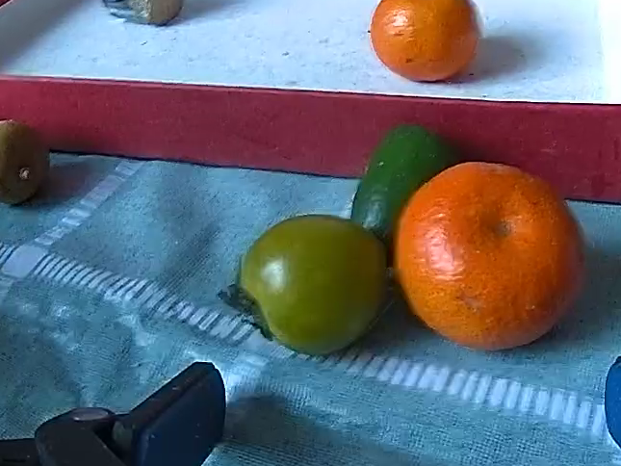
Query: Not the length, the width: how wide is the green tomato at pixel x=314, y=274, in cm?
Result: 3.2
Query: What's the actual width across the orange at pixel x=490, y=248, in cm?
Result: 4.3
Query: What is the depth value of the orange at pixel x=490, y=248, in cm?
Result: 15.5
